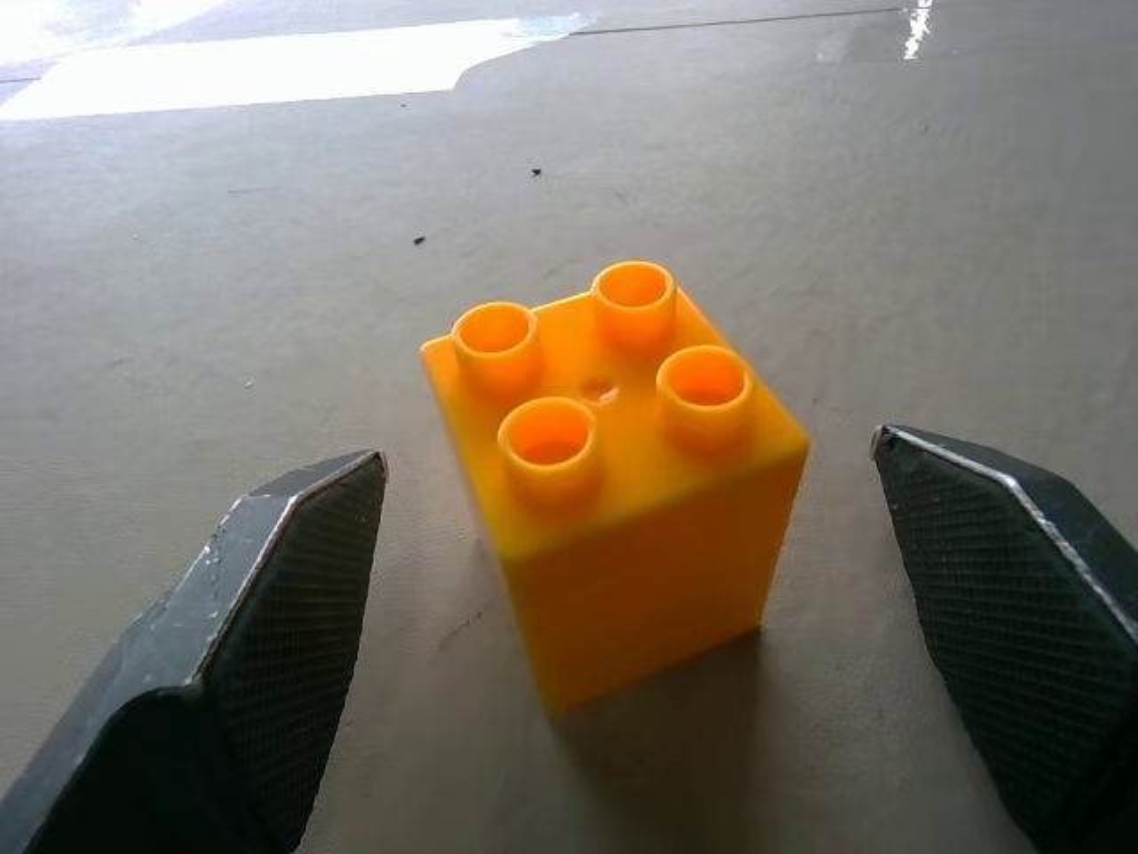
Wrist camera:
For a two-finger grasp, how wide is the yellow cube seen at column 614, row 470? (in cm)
3.5 cm
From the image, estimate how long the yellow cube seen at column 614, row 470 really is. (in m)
0.050 m
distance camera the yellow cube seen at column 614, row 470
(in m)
0.075 m
